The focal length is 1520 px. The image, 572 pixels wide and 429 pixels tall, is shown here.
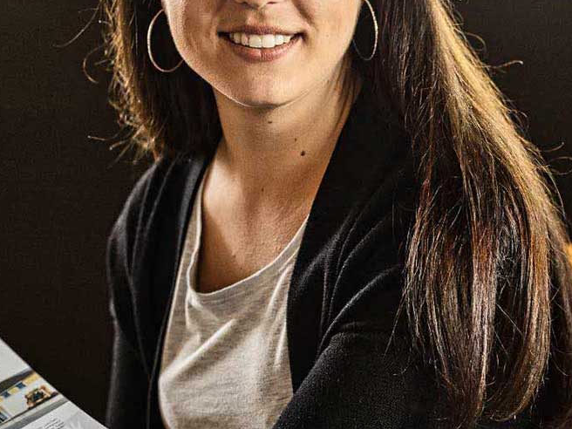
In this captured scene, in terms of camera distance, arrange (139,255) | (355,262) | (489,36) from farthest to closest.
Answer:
(489,36), (139,255), (355,262)

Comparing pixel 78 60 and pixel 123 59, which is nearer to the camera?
pixel 123 59

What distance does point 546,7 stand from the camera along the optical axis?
1.79m

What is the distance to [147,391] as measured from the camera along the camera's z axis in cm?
137

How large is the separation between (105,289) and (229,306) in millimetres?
765

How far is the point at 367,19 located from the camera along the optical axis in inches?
51.4

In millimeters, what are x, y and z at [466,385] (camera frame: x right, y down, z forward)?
(128, 122, 1077)

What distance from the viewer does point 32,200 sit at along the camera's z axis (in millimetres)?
2051

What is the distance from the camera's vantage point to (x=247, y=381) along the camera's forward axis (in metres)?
1.25

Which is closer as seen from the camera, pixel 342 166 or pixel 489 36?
pixel 342 166

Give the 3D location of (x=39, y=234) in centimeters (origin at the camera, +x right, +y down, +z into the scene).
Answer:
(-32, 3, 206)

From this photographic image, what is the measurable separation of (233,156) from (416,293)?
33 cm

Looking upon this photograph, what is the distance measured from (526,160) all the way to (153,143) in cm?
38

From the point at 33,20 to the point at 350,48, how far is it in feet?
2.64

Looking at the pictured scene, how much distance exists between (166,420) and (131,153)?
0.73 meters

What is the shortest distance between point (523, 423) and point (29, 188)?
1026 millimetres

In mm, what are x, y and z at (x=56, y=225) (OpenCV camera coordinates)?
(-301, 14, 2047)

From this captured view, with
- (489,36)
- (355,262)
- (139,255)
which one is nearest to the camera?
(355,262)

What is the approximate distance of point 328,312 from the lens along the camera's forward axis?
115cm

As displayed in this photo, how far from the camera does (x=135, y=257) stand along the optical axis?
4.54 ft

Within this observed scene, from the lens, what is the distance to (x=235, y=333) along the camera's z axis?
49.9 inches

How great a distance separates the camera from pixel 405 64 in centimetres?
124

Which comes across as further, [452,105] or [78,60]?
[78,60]
